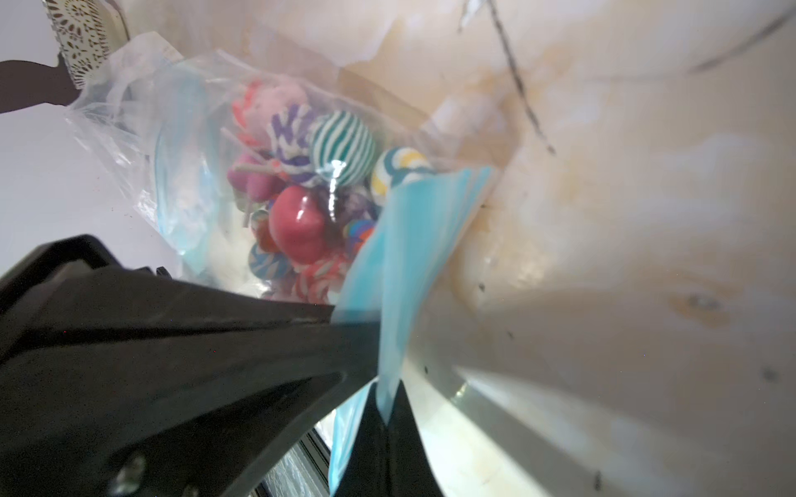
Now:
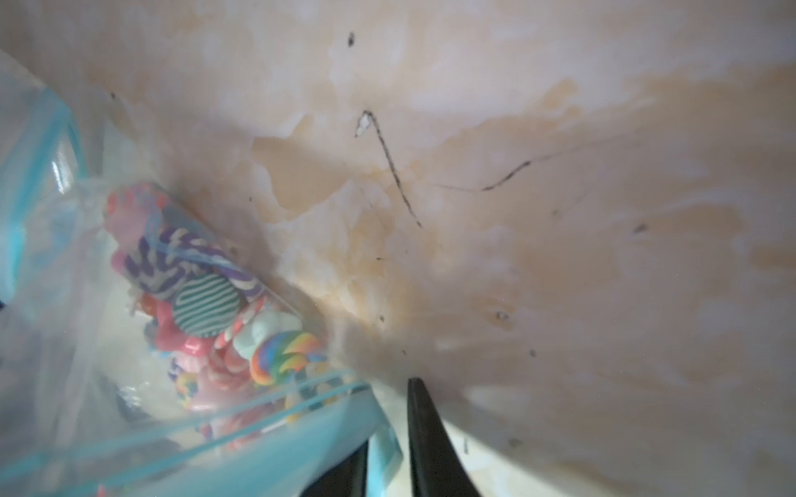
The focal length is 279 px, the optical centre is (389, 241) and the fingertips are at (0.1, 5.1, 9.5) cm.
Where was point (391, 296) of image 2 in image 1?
[498, 258]
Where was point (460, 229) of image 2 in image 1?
[630, 150]
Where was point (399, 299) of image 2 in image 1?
[509, 263]
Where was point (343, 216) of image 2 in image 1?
[435, 152]
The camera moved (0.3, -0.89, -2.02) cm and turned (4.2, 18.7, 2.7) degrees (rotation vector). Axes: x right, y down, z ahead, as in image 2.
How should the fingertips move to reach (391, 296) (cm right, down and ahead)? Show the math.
Same point in image 1: (498, 258)
Lens distortion: small, but non-square pixels can throw off triangulation
Depth ≈ 9.6 cm
Right of the camera = (x - centre x) · depth / focal length = (391 - 389) · 9.6 / 279 = 0.1 cm
Down from the camera = (y - centre y) · depth / focal length = (296 - 241) · 9.6 / 279 = 1.9 cm
Offset = (right, down, depth) - fingertips = (0.1, 1.9, 9.6) - (0.1, 5.1, 9.5) = (0.0, -3.2, 0.1) cm
Would closing now pinch that exact spot? no
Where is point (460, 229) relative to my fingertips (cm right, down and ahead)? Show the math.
Same point in image 1: (630, 150)
Lens distortion: small
Corrected for the turn = (630, 150) rotated by (-4.2, -18.7, -2.7) degrees = (497, 179)
Disparity in y = 179 - 229 = -50 px
Pixels from centre = 179 - 241 = -62 px
Depth = (focal length · move down - pixels from centre · move ahead) / disparity = (279 · (-0.89) - (-62) · (-2.02)) / (-50) = (-248.31 - 125.24) / (-50) = -373.55 / (-50) = 7.5 cm
Right of the camera = (x - centre x) · depth / focal length = (460 - 389) · 7.5 / 279 = 1.9 cm
Down from the camera = (y - centre y) · depth / focal length = (229 - 241) · 7.5 / 279 = -0.3 cm
Offset = (right, down, depth) - fingertips = (1.9, -0.3, 7.5) - (0.1, 5.1, 9.5) = (1.8, -5.4, -2.0) cm
Would closing now pinch that exact spot? no
